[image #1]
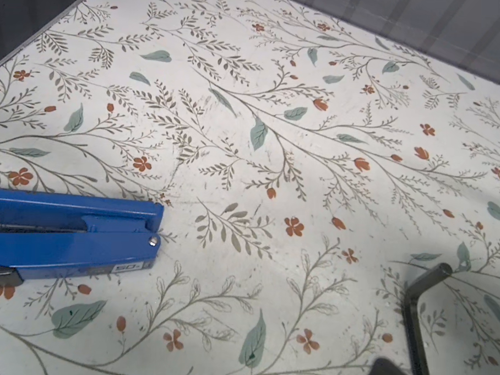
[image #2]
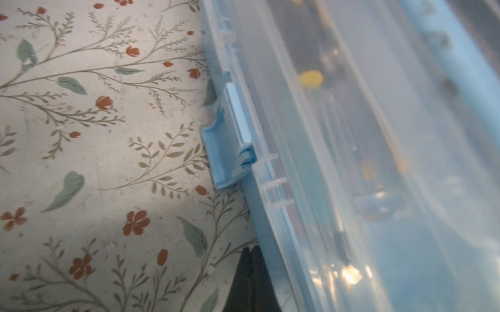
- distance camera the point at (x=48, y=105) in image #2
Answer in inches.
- Measured from the camera, the point at (x=48, y=105) in image #2 is 5.3 inches away.
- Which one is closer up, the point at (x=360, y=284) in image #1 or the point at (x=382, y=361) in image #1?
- Out of the point at (x=360, y=284) in image #1 and the point at (x=382, y=361) in image #1, closest to the camera is the point at (x=382, y=361) in image #1.
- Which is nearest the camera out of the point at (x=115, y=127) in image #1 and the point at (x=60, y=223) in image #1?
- From the camera's viewpoint, the closer of the point at (x=115, y=127) in image #1 and the point at (x=60, y=223) in image #1 is the point at (x=60, y=223) in image #1.
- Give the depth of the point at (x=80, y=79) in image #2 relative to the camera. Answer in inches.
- From the lens, the point at (x=80, y=79) in image #2 is about 5.7 inches away.
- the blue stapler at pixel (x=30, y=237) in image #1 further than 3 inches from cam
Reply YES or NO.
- YES.
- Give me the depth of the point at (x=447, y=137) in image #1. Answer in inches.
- Judging by eye, the point at (x=447, y=137) in image #1 is 17.0 inches from the camera.
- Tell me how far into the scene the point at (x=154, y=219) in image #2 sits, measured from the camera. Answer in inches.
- Judging by eye, the point at (x=154, y=219) in image #2 is 5.1 inches from the camera.
